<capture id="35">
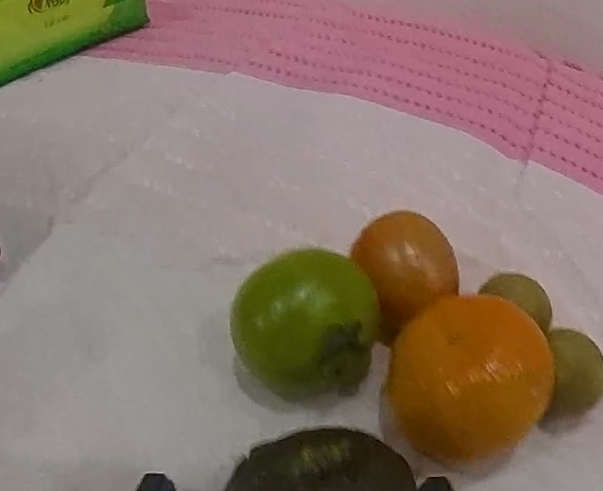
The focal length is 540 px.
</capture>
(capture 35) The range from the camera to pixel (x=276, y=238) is eighteen centimetres.
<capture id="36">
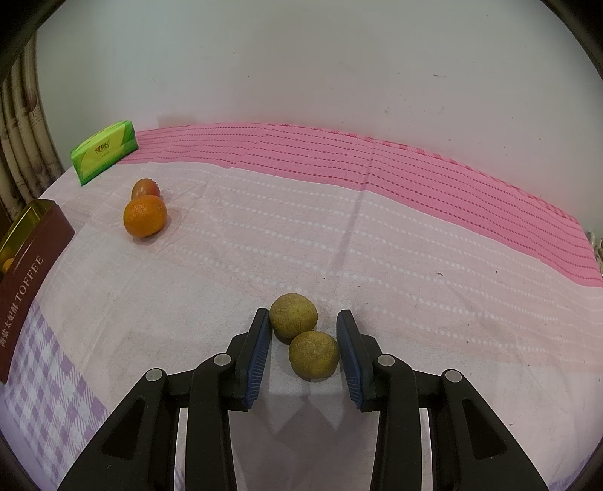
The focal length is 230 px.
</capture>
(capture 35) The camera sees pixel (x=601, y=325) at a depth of sixteen centimetres.
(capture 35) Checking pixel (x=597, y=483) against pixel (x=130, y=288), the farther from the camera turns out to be pixel (x=130, y=288).
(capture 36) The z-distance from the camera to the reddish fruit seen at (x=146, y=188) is eighteen centimetres.
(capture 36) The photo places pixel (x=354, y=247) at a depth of sixteen centimetres.
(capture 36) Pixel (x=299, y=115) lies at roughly thirty centimetres from the camera.
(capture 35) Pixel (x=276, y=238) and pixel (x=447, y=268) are six centimetres apart.
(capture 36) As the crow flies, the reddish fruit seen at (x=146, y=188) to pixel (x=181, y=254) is nine centimetres.
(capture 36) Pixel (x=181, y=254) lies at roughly sixteen centimetres from the camera.
